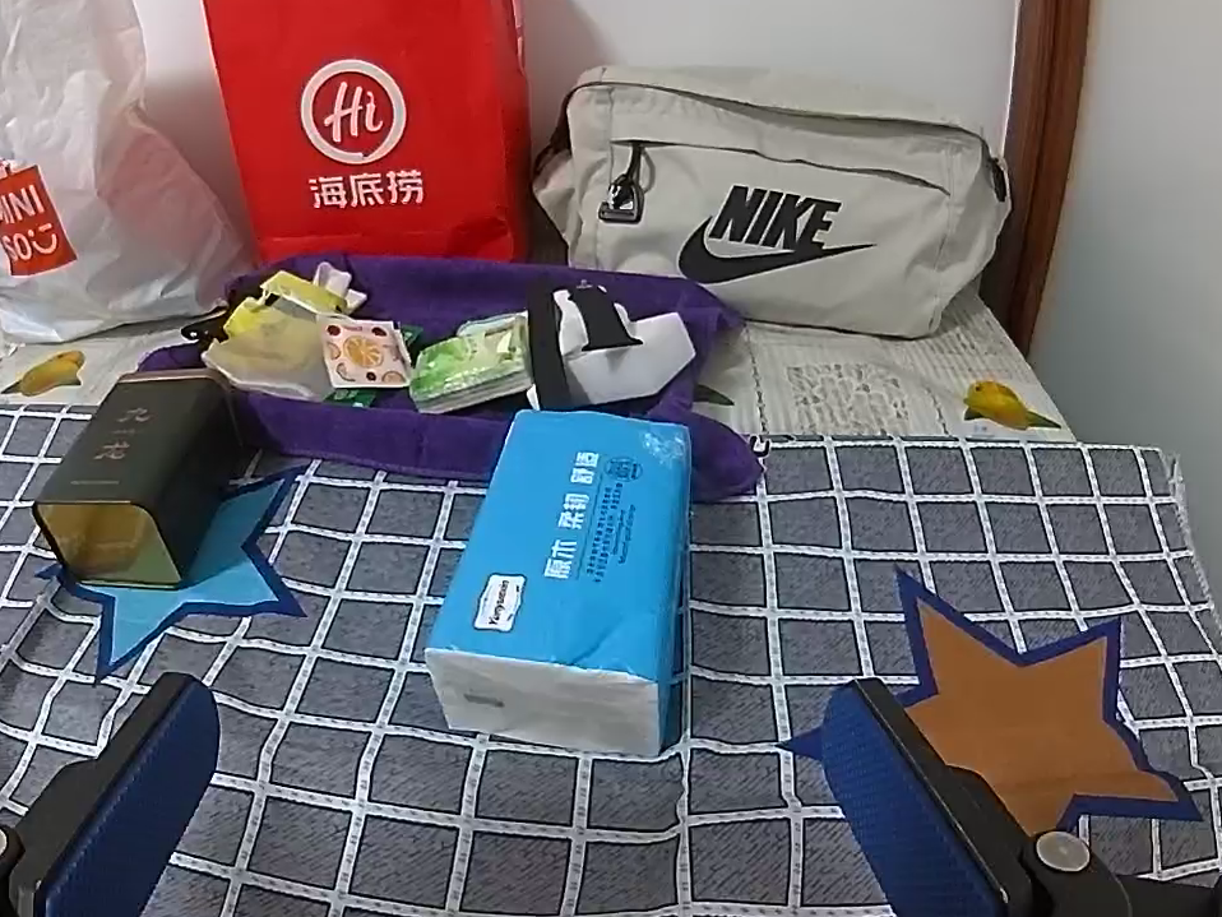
the depth move for the black-and-white pouch to reach the blue tissue pack, relative to the camera, is closer
Vertical direction of the dark tin located at [137, 491] from the black-and-white pouch in the frame: down
In this photo, the way the black-and-white pouch must go, left or right, to reach the dark tin located at [137, 491] is left.
The horizontal direction the dark tin located at [137, 491] must move in the image to reach the blue tissue pack is right.
